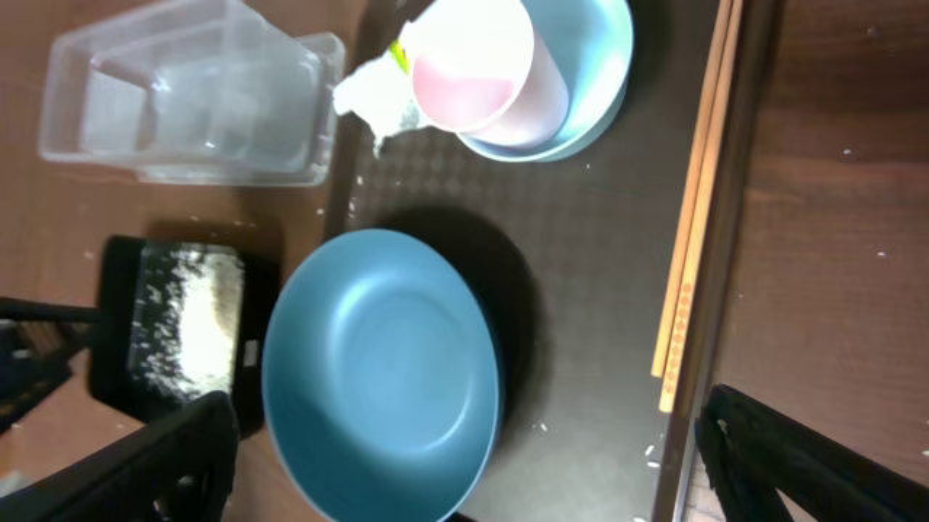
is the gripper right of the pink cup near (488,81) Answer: no
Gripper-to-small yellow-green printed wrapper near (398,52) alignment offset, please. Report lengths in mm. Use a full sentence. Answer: To aim the arm at the small yellow-green printed wrapper near (398,52), jog it 47 millimeters left and 66 millimeters up.
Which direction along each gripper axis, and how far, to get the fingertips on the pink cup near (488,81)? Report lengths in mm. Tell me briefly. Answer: Shift 14 millimeters right, 53 millimeters up and 196 millimeters forward.
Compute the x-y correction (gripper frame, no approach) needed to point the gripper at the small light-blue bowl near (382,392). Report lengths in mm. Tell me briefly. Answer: Move the gripper 62 millimeters left and 175 millimeters down.
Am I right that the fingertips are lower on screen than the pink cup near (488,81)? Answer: Yes.
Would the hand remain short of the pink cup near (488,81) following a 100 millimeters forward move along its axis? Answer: yes
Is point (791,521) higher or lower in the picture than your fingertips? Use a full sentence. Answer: In the picture, point (791,521) appears lower than the fingertips.
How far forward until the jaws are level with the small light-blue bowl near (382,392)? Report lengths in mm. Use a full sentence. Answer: Depth-wise, along the approach, the small light-blue bowl near (382,392) lies in front of the fingers by 218 millimeters.
